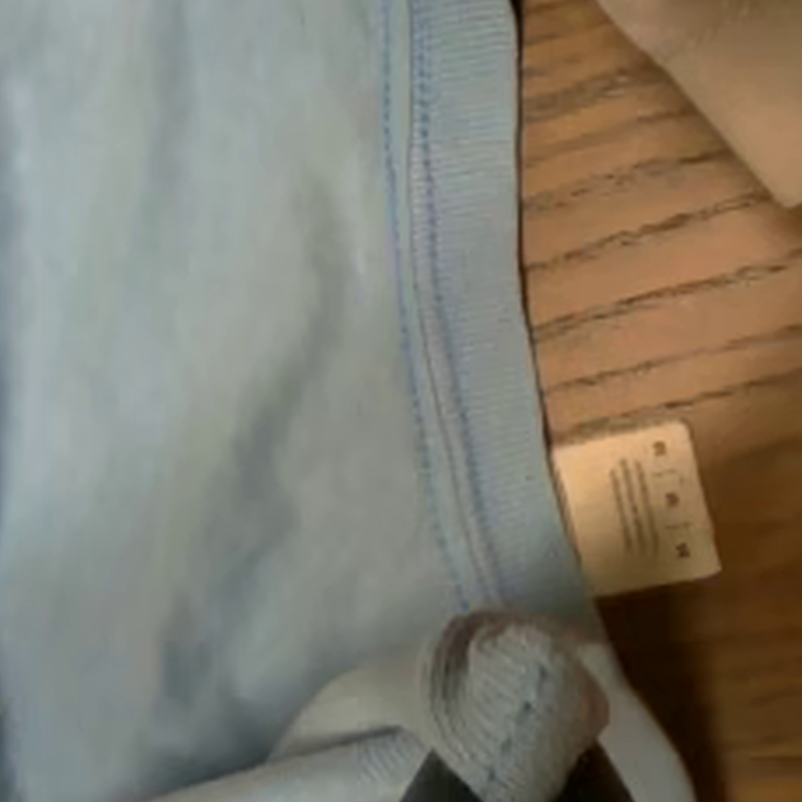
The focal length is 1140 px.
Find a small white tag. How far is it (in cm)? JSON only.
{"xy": [639, 516], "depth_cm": 19.2}
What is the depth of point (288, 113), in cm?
20.4
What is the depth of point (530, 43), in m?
0.193
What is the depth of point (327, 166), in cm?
20.3
